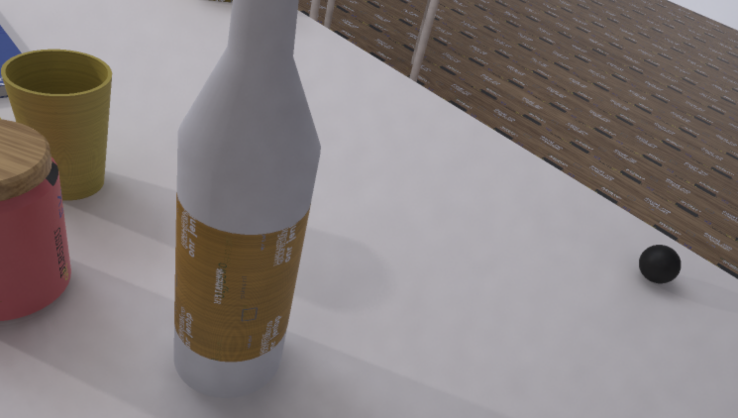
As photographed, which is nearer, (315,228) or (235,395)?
(235,395)

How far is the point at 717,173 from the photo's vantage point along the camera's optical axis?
2.282 m

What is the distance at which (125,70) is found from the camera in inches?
28.31

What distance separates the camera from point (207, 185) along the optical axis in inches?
12.04

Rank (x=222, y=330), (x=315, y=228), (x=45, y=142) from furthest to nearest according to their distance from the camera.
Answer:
(x=315, y=228), (x=45, y=142), (x=222, y=330)

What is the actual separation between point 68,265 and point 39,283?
0.112 feet

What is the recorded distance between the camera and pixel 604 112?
2.509 metres

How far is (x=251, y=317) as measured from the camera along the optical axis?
14.40 inches

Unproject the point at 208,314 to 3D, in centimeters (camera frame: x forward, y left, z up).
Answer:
(36.2, 9.6, -6.3)

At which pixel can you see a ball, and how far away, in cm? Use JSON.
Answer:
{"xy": [660, 263], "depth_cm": 58.7}

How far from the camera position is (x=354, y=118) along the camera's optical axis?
2.447 feet

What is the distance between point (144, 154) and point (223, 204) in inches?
13.10

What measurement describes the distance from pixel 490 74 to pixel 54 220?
2.349 metres

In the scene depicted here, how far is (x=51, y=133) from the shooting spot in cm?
47.8

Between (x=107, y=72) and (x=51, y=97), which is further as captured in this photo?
(x=107, y=72)

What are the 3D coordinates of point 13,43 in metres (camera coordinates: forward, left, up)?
(0.687, 0.399, 0.186)

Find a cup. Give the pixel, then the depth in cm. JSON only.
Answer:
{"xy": [64, 114], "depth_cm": 46.9}

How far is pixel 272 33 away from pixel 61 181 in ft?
1.064

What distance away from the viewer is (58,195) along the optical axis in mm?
408
